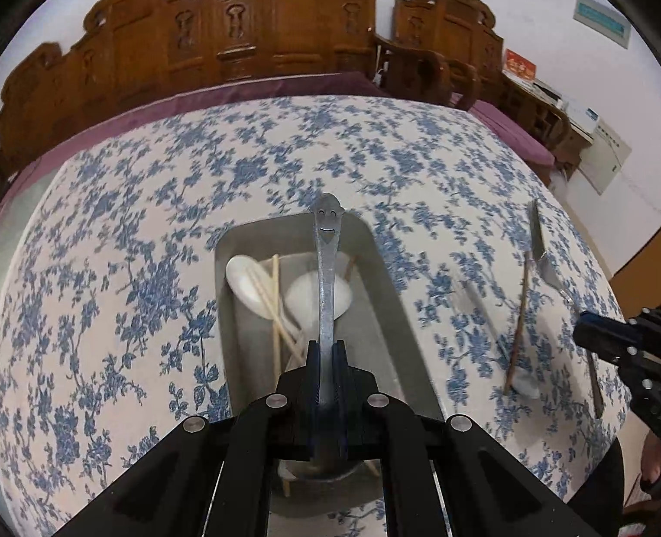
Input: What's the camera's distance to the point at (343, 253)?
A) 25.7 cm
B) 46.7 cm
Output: A
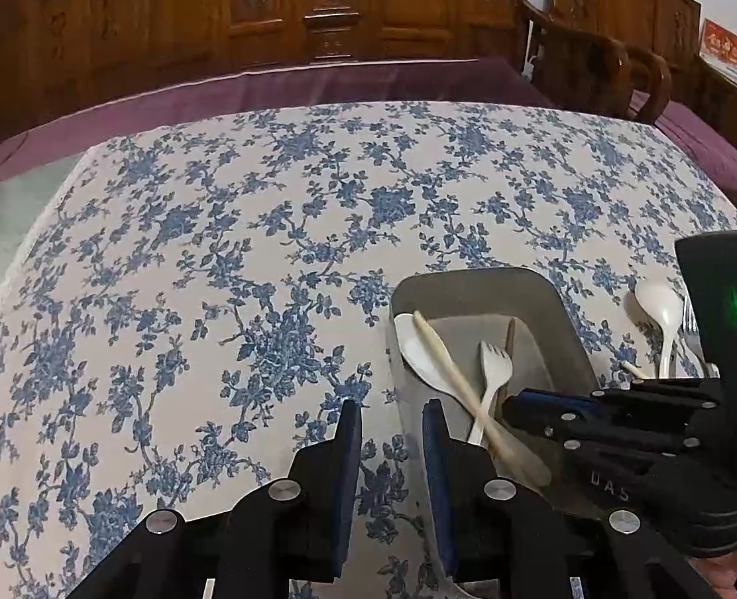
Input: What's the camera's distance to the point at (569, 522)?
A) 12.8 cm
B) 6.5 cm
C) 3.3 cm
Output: B
